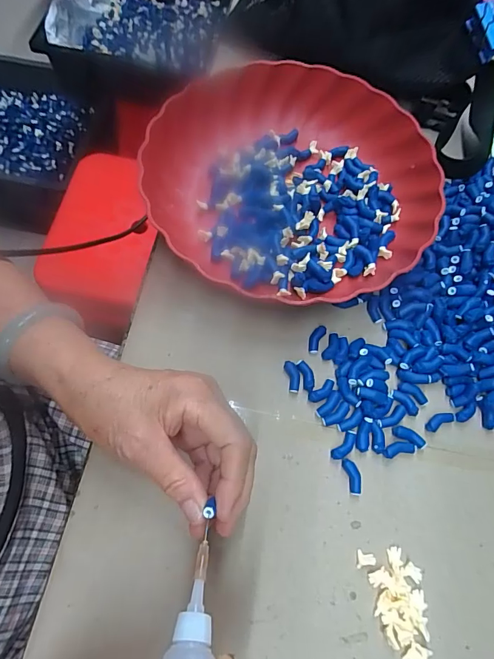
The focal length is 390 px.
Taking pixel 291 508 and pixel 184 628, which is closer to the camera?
pixel 184 628

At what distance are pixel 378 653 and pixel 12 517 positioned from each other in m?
0.270

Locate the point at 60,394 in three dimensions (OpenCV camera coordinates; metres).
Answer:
(-0.118, 0.041, 0.246)

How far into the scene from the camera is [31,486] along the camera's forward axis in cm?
31.8

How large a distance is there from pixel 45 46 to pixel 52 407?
0.629 meters

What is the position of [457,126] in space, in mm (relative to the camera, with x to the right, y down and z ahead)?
(215, -208, 400)

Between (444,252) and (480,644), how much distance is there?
0.930ft

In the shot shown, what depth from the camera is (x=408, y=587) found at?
25.5cm

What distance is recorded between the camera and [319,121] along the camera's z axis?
39.1cm

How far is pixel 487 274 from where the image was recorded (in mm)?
323

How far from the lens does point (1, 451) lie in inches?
12.05

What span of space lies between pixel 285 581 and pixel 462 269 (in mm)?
275

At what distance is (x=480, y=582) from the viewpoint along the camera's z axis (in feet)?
0.861

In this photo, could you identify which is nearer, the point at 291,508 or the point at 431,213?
the point at 291,508

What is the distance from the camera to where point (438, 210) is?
0.314 meters

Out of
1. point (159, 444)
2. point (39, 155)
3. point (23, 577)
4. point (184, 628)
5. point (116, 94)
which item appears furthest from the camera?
point (39, 155)

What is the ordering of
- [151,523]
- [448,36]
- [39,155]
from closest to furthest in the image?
[151,523] → [448,36] → [39,155]

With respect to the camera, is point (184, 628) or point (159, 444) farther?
point (159, 444)

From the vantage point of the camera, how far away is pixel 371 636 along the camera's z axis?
24.7 centimetres

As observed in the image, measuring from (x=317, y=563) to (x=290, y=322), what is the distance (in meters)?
0.173

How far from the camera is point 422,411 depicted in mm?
302

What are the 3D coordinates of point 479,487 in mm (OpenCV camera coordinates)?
(169, 114, 283)

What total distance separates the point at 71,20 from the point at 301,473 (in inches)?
34.32
